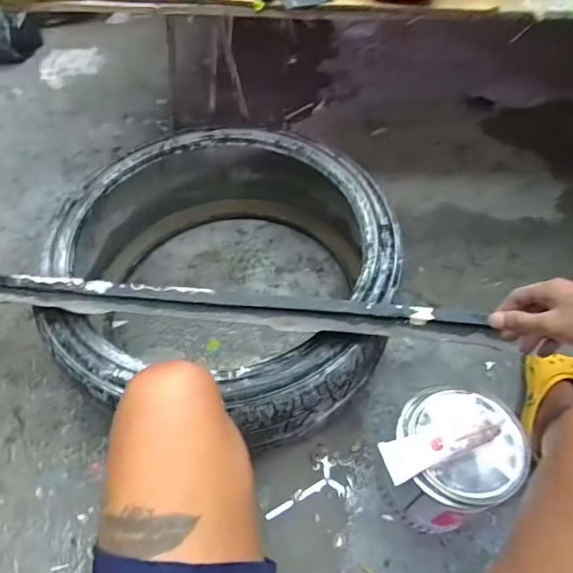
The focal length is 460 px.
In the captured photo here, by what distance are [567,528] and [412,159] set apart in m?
1.075

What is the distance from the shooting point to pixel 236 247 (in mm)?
1084

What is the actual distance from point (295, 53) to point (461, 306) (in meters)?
0.968

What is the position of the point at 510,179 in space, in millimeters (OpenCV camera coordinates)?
(524, -250, 1072)

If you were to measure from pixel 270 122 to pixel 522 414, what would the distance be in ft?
3.238

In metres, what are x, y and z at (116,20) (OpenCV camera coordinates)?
(-0.628, -0.986, 1.683)

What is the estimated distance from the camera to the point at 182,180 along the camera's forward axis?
104.6cm

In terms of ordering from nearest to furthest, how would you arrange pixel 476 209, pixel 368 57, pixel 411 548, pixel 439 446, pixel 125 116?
pixel 439 446
pixel 411 548
pixel 476 209
pixel 125 116
pixel 368 57

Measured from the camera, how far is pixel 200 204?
3.566 ft

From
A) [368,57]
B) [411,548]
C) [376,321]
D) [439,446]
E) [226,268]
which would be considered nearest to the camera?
[439,446]

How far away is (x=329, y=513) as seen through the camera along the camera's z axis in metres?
0.769

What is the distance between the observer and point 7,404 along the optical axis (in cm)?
87.4

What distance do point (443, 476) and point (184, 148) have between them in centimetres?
73.8

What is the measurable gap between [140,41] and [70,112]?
401 millimetres

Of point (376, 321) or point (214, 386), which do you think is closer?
point (214, 386)

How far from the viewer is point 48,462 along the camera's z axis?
32.11 inches

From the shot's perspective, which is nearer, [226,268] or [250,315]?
[250,315]

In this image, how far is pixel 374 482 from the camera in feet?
2.559

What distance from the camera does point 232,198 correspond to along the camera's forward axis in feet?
3.610

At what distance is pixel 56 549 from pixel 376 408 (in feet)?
1.904

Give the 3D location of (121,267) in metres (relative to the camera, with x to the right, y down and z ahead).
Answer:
(-0.369, -0.043, 1.034)

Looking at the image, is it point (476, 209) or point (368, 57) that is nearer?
point (476, 209)

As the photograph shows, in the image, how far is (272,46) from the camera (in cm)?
148.5
